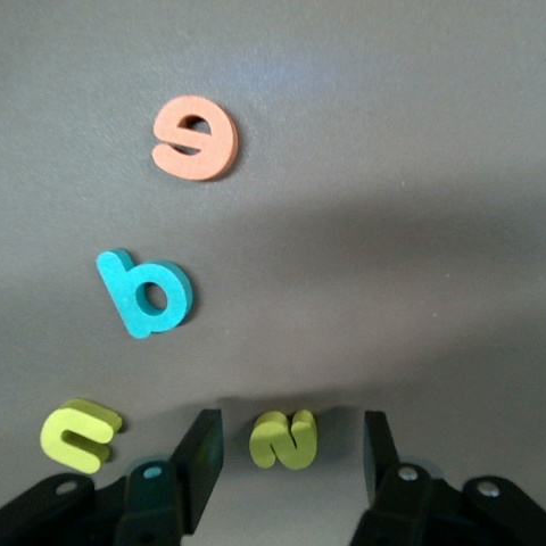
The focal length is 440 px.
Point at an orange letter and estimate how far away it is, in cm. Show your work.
Position in the image: (216, 148)
Edges: (193, 180), (197, 97)
Apparent size = √((197 − 193)² + (180 − 97)²) = 83 px
True size ≈ 2.5 cm
Distance from the camera = focal length × true size / apparent size = 440 × 2.5 / 83 = 13.3 cm
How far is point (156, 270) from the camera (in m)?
0.146
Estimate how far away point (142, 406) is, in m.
0.165
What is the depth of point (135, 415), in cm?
16.5
